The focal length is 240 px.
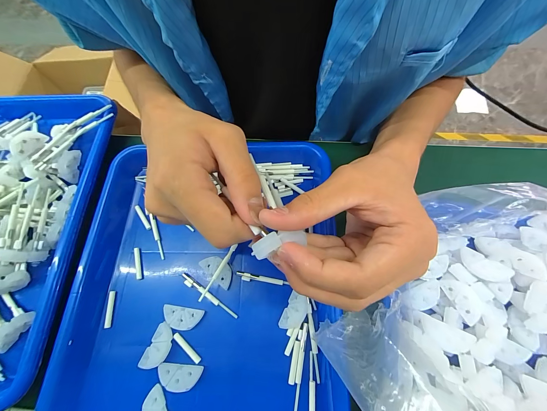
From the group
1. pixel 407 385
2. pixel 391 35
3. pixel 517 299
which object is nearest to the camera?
pixel 407 385

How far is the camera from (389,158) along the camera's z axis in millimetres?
174

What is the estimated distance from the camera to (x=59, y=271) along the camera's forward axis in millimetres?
227

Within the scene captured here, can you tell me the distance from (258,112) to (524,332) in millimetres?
313

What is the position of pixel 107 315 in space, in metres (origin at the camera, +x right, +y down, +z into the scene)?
(-0.163, 0.108, 0.232)

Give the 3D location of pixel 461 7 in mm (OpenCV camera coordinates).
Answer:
(121, -126, 152)

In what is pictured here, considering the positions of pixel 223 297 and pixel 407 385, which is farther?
pixel 223 297

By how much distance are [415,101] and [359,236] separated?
0.173 meters

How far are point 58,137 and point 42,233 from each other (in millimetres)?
115

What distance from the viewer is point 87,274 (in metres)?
0.230

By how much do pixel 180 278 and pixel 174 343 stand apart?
58 mm

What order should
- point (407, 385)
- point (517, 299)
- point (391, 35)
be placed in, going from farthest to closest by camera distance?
1. point (517, 299)
2. point (391, 35)
3. point (407, 385)

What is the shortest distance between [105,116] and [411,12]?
32.5 centimetres

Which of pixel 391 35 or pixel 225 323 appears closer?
pixel 391 35

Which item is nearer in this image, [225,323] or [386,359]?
[386,359]

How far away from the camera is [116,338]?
226mm

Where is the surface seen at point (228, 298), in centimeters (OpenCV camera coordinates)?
(-4.4, 9.2, 23.4)

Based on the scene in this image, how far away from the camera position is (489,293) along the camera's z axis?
208mm

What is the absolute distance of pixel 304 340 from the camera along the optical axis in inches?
8.54

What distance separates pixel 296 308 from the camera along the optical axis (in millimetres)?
220

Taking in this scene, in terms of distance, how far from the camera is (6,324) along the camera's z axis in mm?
217

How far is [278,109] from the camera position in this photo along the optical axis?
252 millimetres

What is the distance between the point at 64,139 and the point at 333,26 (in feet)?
1.026
